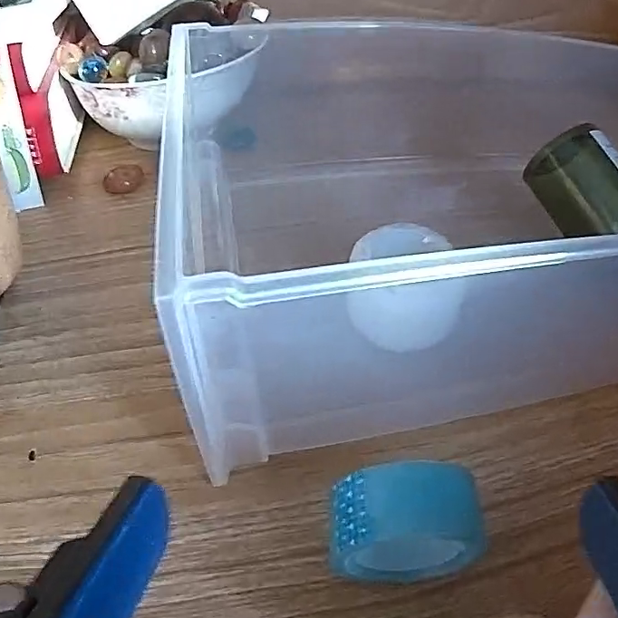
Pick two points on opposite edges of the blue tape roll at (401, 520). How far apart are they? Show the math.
True size ≈ 3.6 cm
Opposite edges: (331, 521), (483, 521)
Size in the image = 483 - 331 = 152 px
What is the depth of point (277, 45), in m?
0.213
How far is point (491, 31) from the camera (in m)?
0.229
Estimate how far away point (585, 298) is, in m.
0.139
